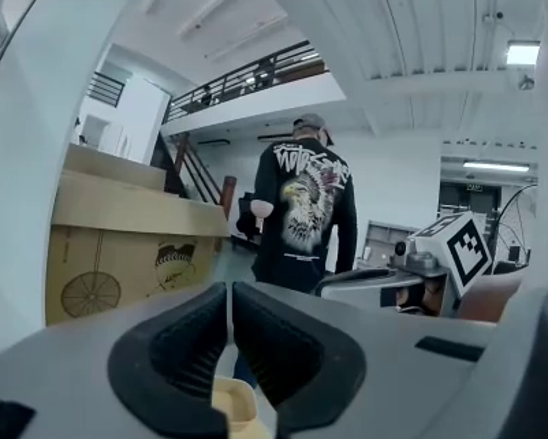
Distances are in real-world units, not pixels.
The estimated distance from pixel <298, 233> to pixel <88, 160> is 101 cm.
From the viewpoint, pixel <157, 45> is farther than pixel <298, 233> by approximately 283 cm.
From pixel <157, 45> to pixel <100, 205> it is 610 cm.
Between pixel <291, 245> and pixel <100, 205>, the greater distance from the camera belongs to pixel <291, 245>.
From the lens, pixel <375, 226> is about 338 cm away.
